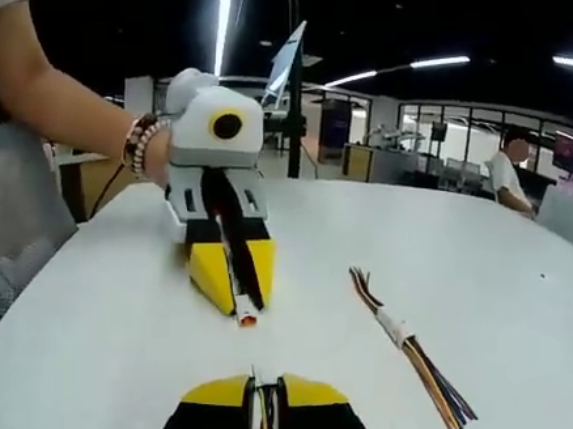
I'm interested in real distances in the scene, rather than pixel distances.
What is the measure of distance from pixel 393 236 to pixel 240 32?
4.95 meters

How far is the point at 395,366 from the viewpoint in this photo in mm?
130

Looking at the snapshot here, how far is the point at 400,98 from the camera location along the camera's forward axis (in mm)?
5932

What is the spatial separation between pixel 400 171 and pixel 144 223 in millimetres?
5271

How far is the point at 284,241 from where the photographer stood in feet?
0.95

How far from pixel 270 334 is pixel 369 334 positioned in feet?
0.21

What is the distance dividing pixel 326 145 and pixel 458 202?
5402 mm

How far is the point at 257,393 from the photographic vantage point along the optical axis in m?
0.11

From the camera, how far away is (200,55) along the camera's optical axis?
189.82 inches

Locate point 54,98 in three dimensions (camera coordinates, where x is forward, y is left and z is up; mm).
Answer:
(223, 269, 156)

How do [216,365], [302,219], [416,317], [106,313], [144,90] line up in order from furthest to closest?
[144,90] > [302,219] > [416,317] > [106,313] > [216,365]

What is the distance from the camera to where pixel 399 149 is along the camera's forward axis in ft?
16.84

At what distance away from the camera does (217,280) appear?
0.540 feet

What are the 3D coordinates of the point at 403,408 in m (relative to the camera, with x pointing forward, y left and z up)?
(0.102, -0.061, -0.091)

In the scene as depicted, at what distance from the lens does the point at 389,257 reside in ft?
0.90

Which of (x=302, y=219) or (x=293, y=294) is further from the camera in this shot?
(x=302, y=219)

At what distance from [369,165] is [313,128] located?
1582 millimetres

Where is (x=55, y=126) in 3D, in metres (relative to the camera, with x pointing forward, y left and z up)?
(0.233, 0.268, 0.121)

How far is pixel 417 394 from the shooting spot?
4.33 inches

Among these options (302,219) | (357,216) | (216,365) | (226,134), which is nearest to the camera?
(216,365)

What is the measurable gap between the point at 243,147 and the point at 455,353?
0.732 ft

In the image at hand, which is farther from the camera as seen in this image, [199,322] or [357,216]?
[357,216]

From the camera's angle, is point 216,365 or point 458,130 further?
point 458,130
